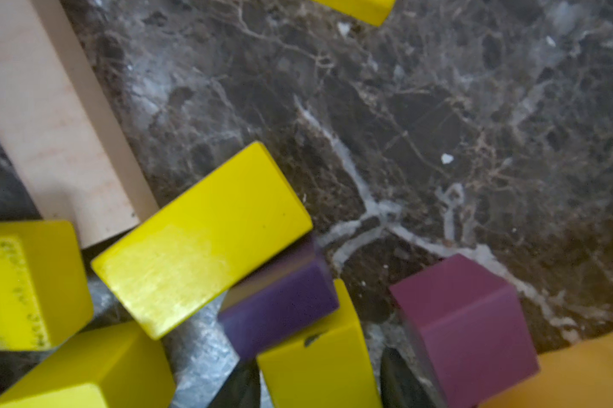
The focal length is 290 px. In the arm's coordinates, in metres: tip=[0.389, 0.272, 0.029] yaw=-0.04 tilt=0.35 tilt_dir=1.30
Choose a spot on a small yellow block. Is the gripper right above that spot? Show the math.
Small yellow block: pixel (319, 391)
Going straight down, the gripper lands at: (320, 365)
Error right in the image ≈ -0.001 m
Error up in the image ≈ 0.004 m
Image right, in the arm's axes = (cos(yaw), sin(yaw)) = (cos(-0.04), sin(-0.04)) = (0.999, -0.040)
Image up, in the arm's axes = (-sin(yaw), cos(yaw)) = (0.040, 0.999)
Move = error right × image right + error up × image up = -0.001 × (0.999, -0.040) + 0.004 × (0.040, 0.999) = (-0.001, 0.004) m
Target = tip + move = (0.389, 0.272) + (-0.001, 0.004) = (0.388, 0.276) m
Distance to move = √((-0.001)² + 0.004²) = 0.004 m
Lined up (within 0.02 m)? 0.004 < 0.02, so yes
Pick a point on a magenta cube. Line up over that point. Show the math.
Magenta cube: pixel (465, 324)
Going straight down, the gripper lands at: (320, 365)
Error right in the image ≈ 0.040 m
Error up in the image ≈ 0.020 m
Image right, in the arm's axes = (cos(yaw), sin(yaw)) = (cos(-0.04), sin(-0.04)) = (0.999, -0.040)
Image up, in the arm's axes = (-sin(yaw), cos(yaw)) = (0.040, 0.999)
Move = error right × image right + error up × image up = 0.040 × (0.999, -0.040) + 0.020 × (0.040, 0.999) = (0.041, 0.018) m
Target = tip + move = (0.389, 0.272) + (0.041, 0.018) = (0.430, 0.290) m
Distance to move = √(0.041² + 0.018²) = 0.045 m
Lined up before moving (within 0.02 m)? 0.045 ≥ 0.02, so no
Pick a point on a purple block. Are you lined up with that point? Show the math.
Purple block: pixel (279, 306)
Going straight down, the gripper lands at: (320, 365)
Error right in the image ≈ -0.012 m
Error up in the image ≈ 0.027 m
Image right, in the arm's axes = (cos(yaw), sin(yaw)) = (cos(-0.04), sin(-0.04)) = (0.999, -0.040)
Image up, in the arm's axes = (-sin(yaw), cos(yaw)) = (0.040, 0.999)
Move = error right × image right + error up × image up = -0.012 × (0.999, -0.040) + 0.027 × (0.040, 0.999) = (-0.011, 0.027) m
Target = tip + move = (0.389, 0.272) + (-0.011, 0.027) = (0.378, 0.299) m
Distance to move = √((-0.011)² + 0.027²) = 0.029 m
Lined up (within 0.02 m)? 0.029 ≥ 0.02, so no
